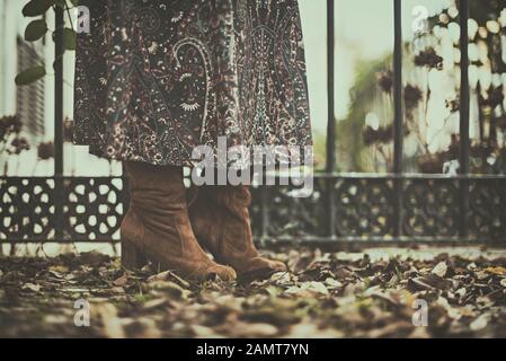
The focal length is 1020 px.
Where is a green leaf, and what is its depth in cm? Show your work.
Position in the image: (30, 76)
Edges: (16, 81), (45, 69)
Size in the image = √((45 - 16)² + (81 - 69)²) = 31 px
True size ≈ 8.0 cm
Distance from the camera = focal length × true size / size in the image = 1020 × 8.0 / 31 = 263.2 cm
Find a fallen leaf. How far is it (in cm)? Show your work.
Position in the image: (169, 278)
Edges: (150, 276), (188, 283)
Size in the image = √((188 - 150)² + (283 - 276)²) = 39 px
True size ≈ 8.0 cm
Distance from the camera = focal length × true size / size in the image = 1020 × 8.0 / 39 = 209.2 cm
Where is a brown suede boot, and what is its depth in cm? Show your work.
Position in the image: (163, 226)
Edges: (129, 163), (192, 279)
Size in the image = √((192 - 129)² + (279 - 163)²) = 132 px
True size ≈ 27.8 cm
Distance from the camera = focal length × true size / size in the image = 1020 × 27.8 / 132 = 214.8 cm
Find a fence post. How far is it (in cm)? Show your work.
Position in the image: (59, 119)
Edges: (56, 6), (59, 238)
Size in the image = √((59 - 56)² + (238 - 6)²) = 232 px
True size ≈ 61.2 cm
Distance from the camera = focal length × true size / size in the image = 1020 × 61.2 / 232 = 269.1 cm
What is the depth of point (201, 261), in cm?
213.8
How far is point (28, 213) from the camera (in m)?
2.689
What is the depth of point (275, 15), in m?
2.280
